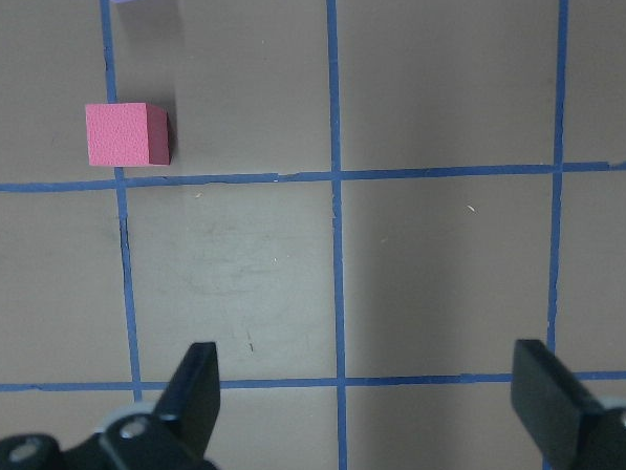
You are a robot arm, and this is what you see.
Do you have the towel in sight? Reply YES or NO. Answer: NO.
From this vantage point, how far off is the spot at pixel (362, 319) in cm? Answer: 55.6
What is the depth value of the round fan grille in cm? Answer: Round fan grille not found.
How far are the spot at pixel (589, 85) and the spot at pixel (168, 346) from each other in cm? Answer: 54.5
